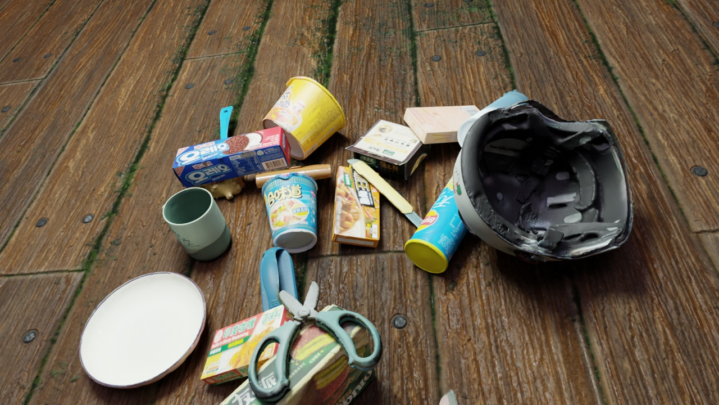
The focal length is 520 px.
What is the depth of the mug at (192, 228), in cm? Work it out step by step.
Edges: (177, 192), (220, 255)
Real size: about 12.9 cm
Size in the image = sqrt((220 - 177)^2 + (255 - 192)^2) = 76 px
Depth = focal length * real size / size in the image = 520 * 12.9 / 76 = 88.3 cm
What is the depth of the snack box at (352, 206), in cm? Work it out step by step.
Edges: (351, 167), (347, 244)
Real size: about 13.1 cm
Size in the image = sqrt((351 - 347)^2 + (244 - 167)^2) = 77 px
Depth = focal length * real size / size in the image = 520 * 13.1 / 77 = 88.5 cm
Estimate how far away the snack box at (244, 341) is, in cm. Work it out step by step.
Edges: (200, 379), (285, 308)
Real size: about 15.0 cm
Size in the image = sqrt((285 - 200)^2 + (379 - 308)^2) = 111 px
Depth = focal length * real size / size in the image = 520 * 15.0 / 111 = 70.3 cm
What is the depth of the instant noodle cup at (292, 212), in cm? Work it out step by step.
Edges: (290, 173), (290, 253)
Real size: about 13.5 cm
Size in the image = 253 - 173 = 80 px
Depth = focal length * real size / size in the image = 520 * 13.5 / 80 = 87.8 cm
